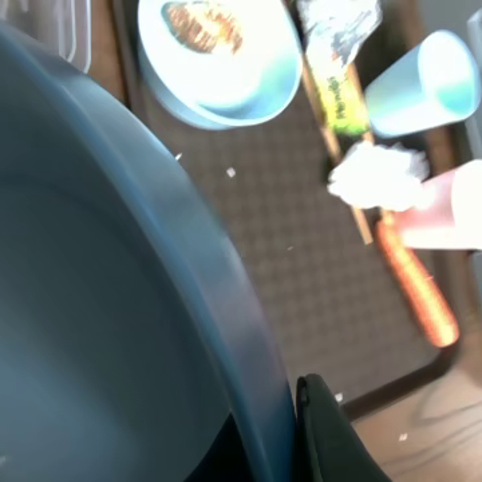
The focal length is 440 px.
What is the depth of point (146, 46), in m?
0.282
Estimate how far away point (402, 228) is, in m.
0.409
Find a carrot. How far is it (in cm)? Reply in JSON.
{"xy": [425, 296], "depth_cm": 40.9}
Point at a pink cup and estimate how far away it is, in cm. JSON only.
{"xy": [458, 220], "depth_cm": 35.4}
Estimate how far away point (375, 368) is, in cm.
39.7
